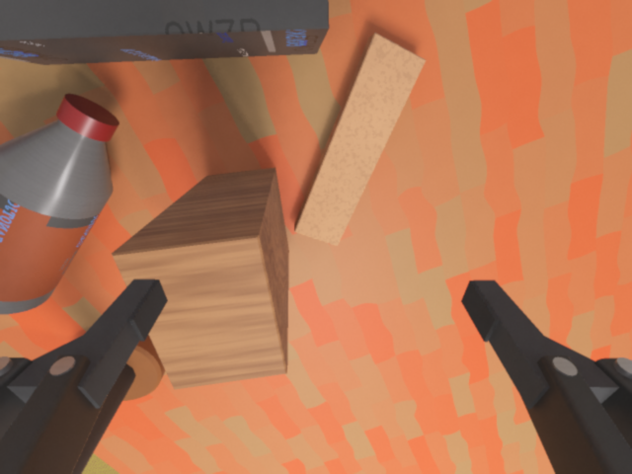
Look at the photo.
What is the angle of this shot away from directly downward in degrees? ~25°
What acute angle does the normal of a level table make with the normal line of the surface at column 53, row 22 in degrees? ~0°
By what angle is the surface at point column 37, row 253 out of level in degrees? ~40°
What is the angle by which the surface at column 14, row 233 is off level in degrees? ~12°
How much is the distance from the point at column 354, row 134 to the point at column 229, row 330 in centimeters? ~16.4 cm
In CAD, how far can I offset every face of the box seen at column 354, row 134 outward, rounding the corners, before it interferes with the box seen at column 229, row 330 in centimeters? ~0.8 cm
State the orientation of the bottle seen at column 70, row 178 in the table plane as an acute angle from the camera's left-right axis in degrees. ~50°
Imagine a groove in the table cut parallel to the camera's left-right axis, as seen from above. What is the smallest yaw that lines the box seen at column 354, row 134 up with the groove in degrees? ~68°
